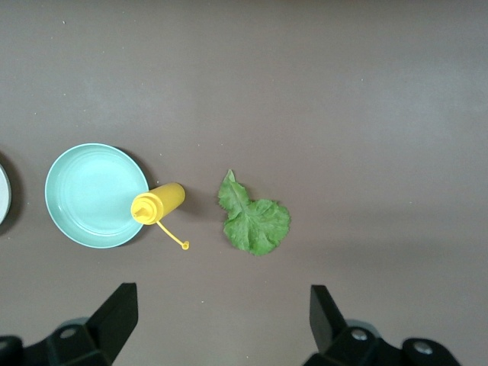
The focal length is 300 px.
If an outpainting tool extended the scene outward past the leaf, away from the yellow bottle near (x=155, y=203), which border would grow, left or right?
right
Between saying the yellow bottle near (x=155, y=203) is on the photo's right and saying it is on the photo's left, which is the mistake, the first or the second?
the first
